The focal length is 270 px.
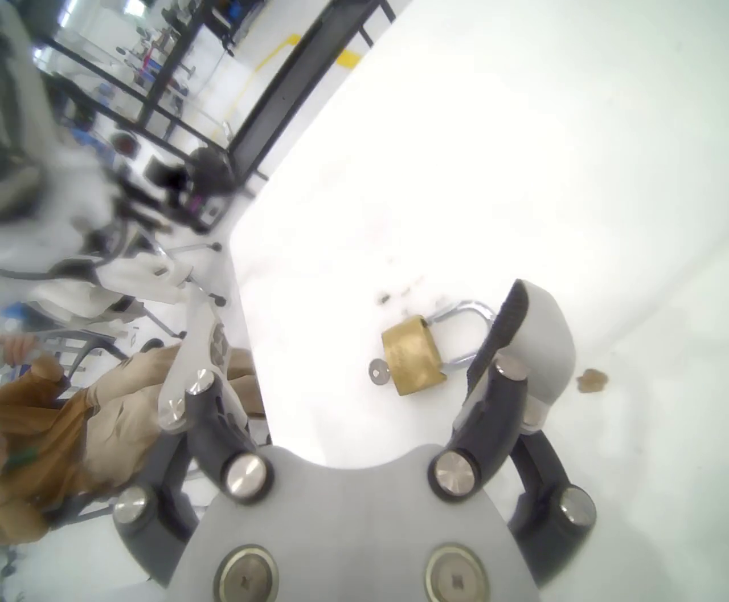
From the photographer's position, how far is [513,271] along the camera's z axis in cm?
16.7

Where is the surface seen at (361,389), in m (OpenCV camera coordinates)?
(0.001, 0.078, 0.213)

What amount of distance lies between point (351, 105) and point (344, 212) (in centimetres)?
15.8

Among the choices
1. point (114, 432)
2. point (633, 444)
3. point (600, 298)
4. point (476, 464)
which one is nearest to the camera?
point (476, 464)

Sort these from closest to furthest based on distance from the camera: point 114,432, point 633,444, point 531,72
point 633,444
point 531,72
point 114,432

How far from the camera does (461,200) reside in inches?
7.95

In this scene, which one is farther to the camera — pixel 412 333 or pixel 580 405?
pixel 412 333

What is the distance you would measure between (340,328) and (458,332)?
0.105 metres

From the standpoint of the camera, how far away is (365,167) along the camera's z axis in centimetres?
28.1

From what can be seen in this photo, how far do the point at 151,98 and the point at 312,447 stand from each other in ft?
4.218

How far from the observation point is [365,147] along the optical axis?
291 millimetres

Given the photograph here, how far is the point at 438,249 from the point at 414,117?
144 millimetres

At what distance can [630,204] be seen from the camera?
0.450 ft

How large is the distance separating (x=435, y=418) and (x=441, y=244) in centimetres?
12.0

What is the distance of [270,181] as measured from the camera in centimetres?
41.5

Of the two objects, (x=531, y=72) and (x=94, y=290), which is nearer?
(x=531, y=72)

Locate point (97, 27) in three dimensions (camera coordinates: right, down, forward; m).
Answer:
(-3.107, -3.083, 2.756)

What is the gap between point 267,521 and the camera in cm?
5.0

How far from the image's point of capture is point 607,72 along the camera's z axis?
0.158 meters

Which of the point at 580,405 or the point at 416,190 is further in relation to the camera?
the point at 416,190

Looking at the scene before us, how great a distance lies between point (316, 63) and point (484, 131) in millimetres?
1075

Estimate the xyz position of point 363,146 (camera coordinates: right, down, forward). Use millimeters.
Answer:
(3, -155, 294)

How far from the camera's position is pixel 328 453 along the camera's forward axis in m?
0.216
